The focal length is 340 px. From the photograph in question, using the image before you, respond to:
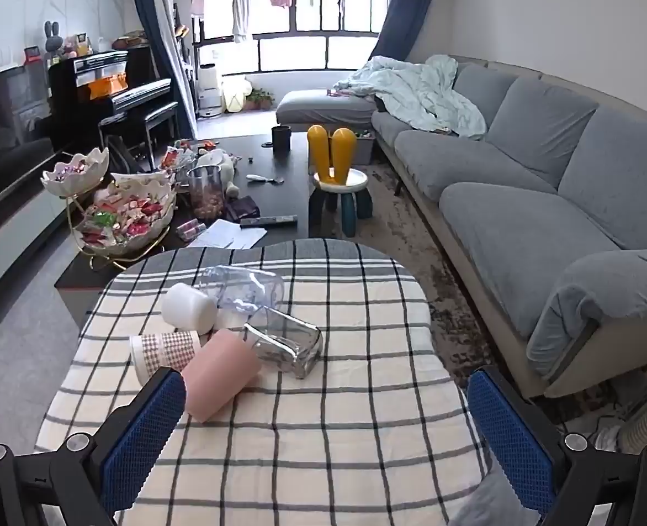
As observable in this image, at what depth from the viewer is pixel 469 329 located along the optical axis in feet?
3.617

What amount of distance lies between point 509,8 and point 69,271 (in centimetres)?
291.0

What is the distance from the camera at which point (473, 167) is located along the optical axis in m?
1.277

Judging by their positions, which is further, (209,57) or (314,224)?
(209,57)

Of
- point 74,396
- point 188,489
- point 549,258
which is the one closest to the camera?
point 188,489

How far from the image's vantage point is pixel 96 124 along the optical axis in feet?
6.163

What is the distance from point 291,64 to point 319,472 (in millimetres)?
4922

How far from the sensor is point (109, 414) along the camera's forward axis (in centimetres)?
35.2

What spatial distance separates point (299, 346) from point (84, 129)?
2493 millimetres

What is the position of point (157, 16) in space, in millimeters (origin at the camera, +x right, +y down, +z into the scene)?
(-1621, -2420, 2383)

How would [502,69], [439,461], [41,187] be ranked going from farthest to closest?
1. [502,69]
2. [41,187]
3. [439,461]

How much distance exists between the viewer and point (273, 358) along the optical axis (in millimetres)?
417

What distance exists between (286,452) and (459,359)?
0.826 m

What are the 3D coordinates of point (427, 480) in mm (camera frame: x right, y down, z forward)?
(112, 235, 301)

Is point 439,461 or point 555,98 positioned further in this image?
point 555,98

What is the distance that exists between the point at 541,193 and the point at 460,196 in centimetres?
40.5

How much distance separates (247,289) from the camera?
1.766 ft

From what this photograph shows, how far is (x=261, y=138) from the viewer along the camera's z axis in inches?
64.17

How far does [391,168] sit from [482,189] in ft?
4.264

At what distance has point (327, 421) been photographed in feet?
1.214

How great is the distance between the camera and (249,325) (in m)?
0.481

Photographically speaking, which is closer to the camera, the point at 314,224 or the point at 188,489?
the point at 188,489

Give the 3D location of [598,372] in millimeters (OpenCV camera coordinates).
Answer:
(636, 246, 563)
